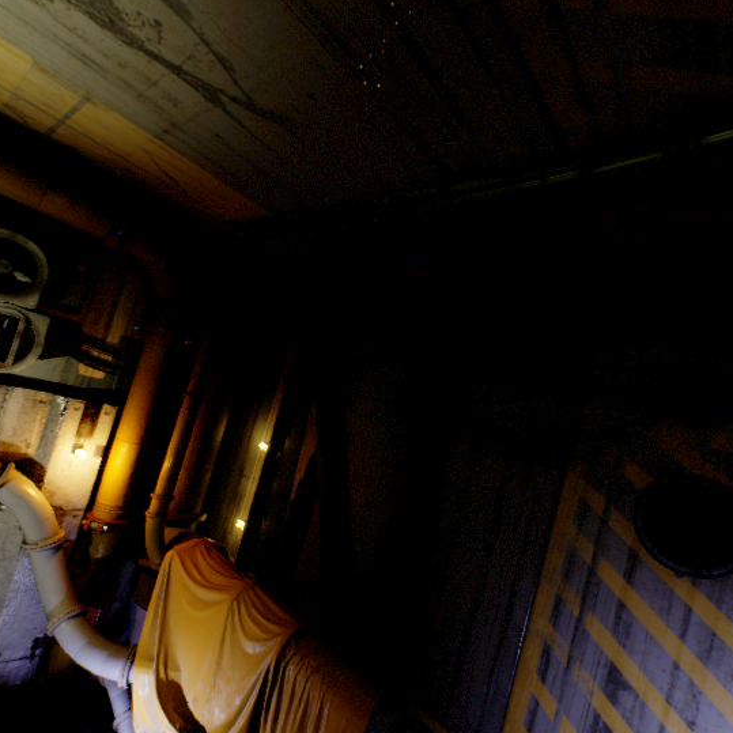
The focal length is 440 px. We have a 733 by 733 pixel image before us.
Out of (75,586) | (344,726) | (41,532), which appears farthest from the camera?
(75,586)

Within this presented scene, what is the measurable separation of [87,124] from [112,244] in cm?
153

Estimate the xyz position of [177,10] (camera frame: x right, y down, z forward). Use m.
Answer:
(-1.25, -2.34, 2.97)

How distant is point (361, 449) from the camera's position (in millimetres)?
6119

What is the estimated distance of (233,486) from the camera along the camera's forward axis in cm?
775

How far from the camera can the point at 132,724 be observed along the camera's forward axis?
524 centimetres

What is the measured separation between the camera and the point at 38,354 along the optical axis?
5.46 m

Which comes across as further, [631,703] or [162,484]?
[162,484]

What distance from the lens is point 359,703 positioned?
384 centimetres

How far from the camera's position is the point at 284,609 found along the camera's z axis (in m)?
4.94

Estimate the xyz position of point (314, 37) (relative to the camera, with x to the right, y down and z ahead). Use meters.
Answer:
(-0.33, -2.09, 2.88)

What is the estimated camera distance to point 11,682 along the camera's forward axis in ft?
19.0

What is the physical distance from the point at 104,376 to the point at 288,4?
5744 mm

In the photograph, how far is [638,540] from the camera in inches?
152

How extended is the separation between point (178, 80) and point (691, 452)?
5374 millimetres

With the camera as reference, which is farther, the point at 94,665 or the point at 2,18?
the point at 94,665

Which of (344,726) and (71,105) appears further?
(71,105)

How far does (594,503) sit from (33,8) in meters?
6.18

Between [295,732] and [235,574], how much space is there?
197 cm

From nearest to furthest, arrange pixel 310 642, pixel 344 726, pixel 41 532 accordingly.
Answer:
pixel 344 726, pixel 310 642, pixel 41 532

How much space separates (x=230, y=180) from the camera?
5.24 m

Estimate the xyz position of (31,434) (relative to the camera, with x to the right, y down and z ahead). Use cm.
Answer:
(-449, 93, 576)

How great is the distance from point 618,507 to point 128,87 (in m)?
5.86
